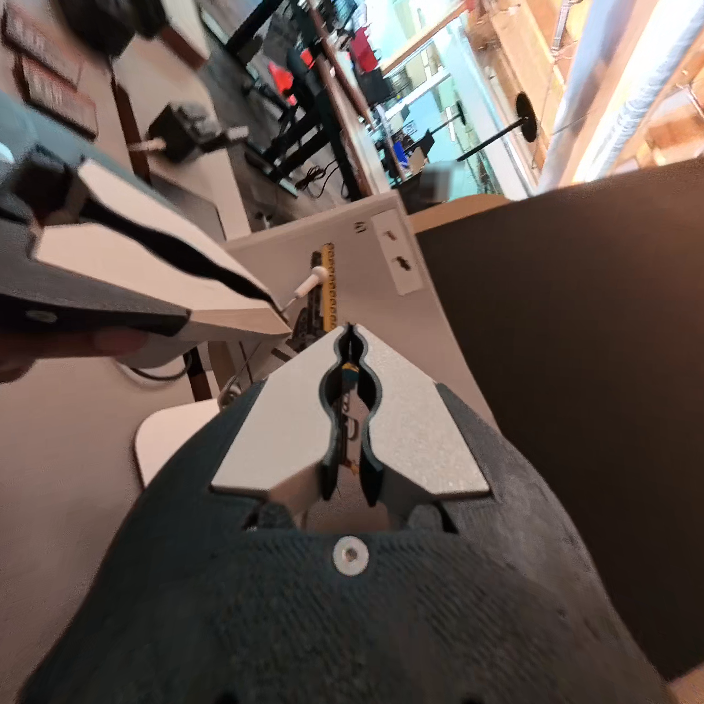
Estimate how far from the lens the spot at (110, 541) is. 210 millimeters
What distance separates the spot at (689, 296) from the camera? 201 millimeters
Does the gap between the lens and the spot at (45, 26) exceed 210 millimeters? Yes
